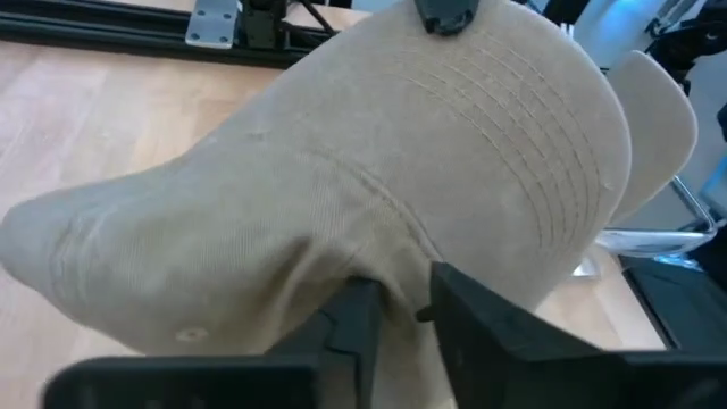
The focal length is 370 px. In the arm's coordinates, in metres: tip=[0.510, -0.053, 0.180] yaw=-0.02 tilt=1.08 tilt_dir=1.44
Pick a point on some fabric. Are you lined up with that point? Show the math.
Fabric: at (340, 205)
Going straight down, the gripper lands at: (400, 272)
Gap right in the picture: about -0.020 m
Gap up in the picture: about 0.017 m
Picture right, in the arm's axes = (cos(yaw), sin(yaw)) = (cos(-0.02), sin(-0.02)) = (1.000, -0.020)
Picture up, in the arm's axes = (-sin(yaw), cos(yaw)) = (0.020, 1.000)
Move = gap right * picture right + gap up * picture up = -0.020 * (1.000, -0.020) + 0.017 * (0.020, 1.000) = (-0.020, 0.017) m
New position = tip + move = (0.510, -0.053) + (-0.020, 0.017) = (0.490, -0.036) m
Length of the move = sqrt((-0.020)^2 + 0.017^2) = 0.026 m
Lined up (within 0.02 m)? 0.026 >= 0.02, so no
